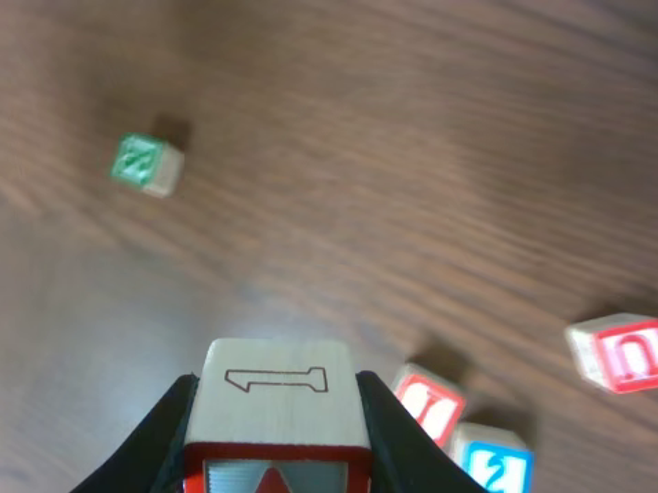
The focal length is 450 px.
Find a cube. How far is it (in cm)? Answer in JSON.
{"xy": [149, 163], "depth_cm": 27.9}
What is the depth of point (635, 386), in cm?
20.9
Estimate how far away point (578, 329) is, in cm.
23.2
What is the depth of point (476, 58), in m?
0.264
